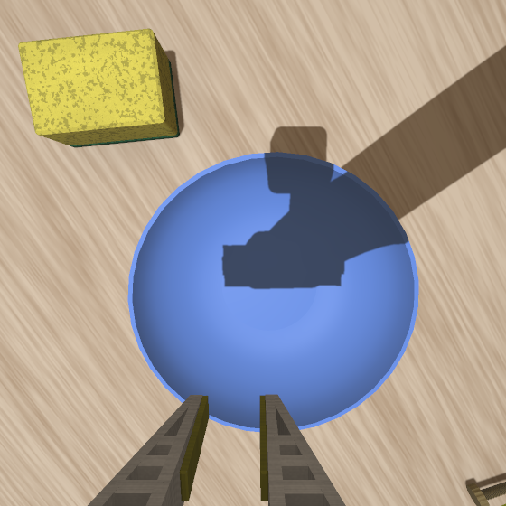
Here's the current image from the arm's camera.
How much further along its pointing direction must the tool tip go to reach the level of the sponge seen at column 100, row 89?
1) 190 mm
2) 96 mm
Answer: 2) 96 mm
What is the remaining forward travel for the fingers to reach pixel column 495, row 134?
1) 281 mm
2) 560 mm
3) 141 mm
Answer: 3) 141 mm
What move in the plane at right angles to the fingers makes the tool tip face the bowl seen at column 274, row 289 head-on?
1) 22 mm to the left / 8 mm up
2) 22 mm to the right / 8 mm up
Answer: 2) 22 mm to the right / 8 mm up
